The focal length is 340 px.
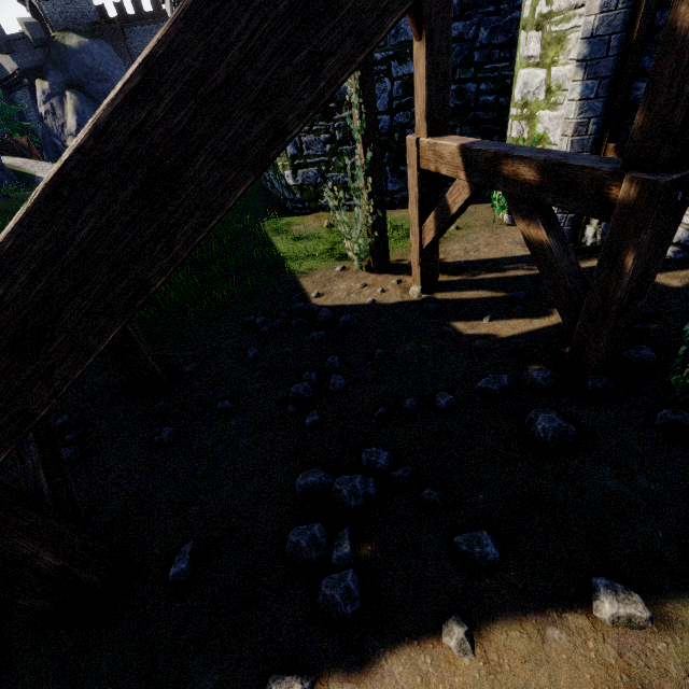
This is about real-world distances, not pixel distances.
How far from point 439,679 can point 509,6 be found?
39.4 ft

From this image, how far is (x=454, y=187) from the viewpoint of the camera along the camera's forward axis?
4.50 meters

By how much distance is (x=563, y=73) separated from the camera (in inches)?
233

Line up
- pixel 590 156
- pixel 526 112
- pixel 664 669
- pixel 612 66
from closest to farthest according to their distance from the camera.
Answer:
1. pixel 664 669
2. pixel 590 156
3. pixel 612 66
4. pixel 526 112

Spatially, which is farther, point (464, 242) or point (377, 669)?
point (464, 242)

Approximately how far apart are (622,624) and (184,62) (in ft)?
9.86

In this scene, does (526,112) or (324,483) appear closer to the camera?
(324,483)

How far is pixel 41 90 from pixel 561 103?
165 ft

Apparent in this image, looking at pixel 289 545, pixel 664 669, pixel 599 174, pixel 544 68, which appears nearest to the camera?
pixel 664 669

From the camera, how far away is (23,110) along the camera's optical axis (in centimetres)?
4262

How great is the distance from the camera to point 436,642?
1.74 m

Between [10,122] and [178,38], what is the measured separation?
51.2 metres

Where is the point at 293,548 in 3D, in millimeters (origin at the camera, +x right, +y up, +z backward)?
(-358, -1430, -2414)

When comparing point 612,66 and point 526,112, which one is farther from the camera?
point 526,112

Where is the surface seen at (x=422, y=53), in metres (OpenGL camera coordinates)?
(0.95, 3.53, -4.18)

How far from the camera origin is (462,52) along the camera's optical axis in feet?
29.2

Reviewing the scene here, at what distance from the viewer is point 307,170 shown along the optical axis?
34.2ft

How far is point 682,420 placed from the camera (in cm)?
269

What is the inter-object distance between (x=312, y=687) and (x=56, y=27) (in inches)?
2217

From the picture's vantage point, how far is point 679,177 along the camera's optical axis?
7.75 ft

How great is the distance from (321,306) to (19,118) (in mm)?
61276

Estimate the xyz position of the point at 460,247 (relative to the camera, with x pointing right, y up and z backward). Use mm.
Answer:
(2588, 2179, -7703)

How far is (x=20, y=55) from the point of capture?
34.9 m
